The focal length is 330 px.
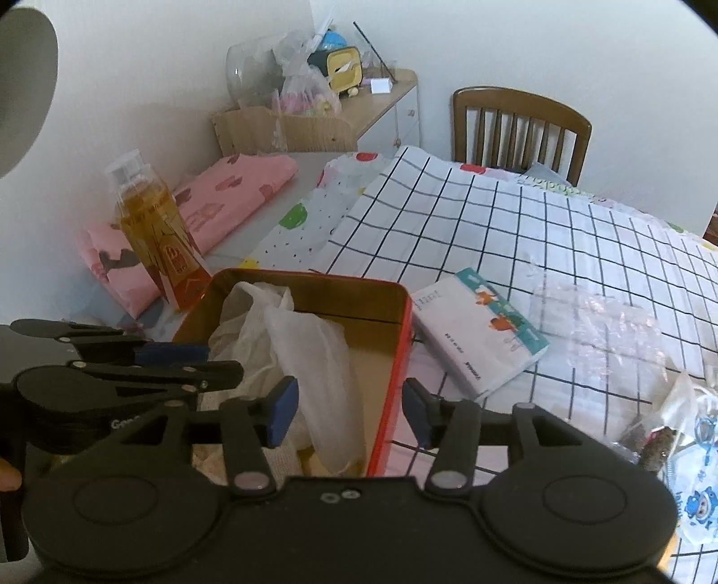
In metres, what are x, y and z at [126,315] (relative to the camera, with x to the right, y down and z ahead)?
(-0.299, 0.012, 0.371)

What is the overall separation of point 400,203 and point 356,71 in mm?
642

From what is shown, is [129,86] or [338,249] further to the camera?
[129,86]

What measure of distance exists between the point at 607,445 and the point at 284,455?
0.831 feet

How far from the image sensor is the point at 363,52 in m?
0.841

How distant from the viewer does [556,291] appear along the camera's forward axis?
307mm

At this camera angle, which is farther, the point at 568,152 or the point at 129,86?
the point at 568,152

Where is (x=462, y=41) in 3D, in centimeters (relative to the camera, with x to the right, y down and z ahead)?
(34.6, -83.4, 76.3)

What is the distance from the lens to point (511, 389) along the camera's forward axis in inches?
9.77

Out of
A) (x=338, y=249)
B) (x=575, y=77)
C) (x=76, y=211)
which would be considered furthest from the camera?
(x=575, y=77)

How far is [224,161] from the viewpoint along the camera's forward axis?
58.2 centimetres

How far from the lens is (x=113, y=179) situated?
0.808 feet

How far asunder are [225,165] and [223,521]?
642mm

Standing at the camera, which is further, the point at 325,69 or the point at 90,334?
the point at 325,69

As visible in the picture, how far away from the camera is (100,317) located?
377 mm

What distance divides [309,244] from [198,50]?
58.6 cm

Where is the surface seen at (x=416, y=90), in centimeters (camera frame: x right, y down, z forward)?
(20.8, -70.6, 91.5)

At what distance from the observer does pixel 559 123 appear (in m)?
0.727

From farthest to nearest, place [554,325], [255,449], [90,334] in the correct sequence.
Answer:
1. [554,325]
2. [90,334]
3. [255,449]

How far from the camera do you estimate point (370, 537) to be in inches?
1.71

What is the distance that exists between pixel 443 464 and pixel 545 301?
299 millimetres

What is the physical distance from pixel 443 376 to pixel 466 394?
0.089 feet

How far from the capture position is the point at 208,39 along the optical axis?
533 mm
